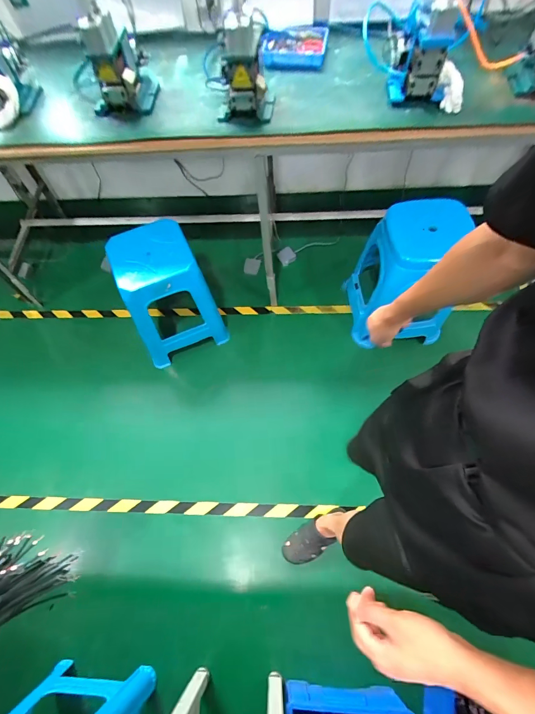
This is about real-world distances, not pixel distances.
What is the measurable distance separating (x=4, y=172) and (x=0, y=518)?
1.58 m

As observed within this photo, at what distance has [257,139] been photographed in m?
0.97

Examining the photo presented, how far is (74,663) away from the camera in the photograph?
3.089 ft

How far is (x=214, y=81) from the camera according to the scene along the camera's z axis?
39.74 inches

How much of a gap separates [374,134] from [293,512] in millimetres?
1212

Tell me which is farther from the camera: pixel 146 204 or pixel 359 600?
pixel 146 204

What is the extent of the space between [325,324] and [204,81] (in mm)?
975

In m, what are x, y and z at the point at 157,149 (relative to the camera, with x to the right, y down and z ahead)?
(-0.325, -0.588, 1.013)

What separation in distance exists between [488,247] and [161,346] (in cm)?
118.5

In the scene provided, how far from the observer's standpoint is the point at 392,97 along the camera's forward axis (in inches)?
40.16

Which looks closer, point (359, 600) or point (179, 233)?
point (359, 600)

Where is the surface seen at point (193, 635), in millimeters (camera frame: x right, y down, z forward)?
(-256, 954, 1018)

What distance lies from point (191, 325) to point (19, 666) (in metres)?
1.42

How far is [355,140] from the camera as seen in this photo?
99.4 centimetres

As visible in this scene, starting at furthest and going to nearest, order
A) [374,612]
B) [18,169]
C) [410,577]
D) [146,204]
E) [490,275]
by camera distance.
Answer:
[146,204] > [18,169] > [410,577] > [490,275] > [374,612]

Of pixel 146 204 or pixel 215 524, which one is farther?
pixel 146 204

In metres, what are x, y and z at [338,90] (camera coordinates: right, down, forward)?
(0.194, -0.744, 1.045)

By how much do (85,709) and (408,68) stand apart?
80.34 inches

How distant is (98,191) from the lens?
5.813 feet

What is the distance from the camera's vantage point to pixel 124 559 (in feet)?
3.68

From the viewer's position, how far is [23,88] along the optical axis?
108.2cm

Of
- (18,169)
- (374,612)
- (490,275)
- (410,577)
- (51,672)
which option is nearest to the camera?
(374,612)

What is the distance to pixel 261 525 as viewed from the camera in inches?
46.25
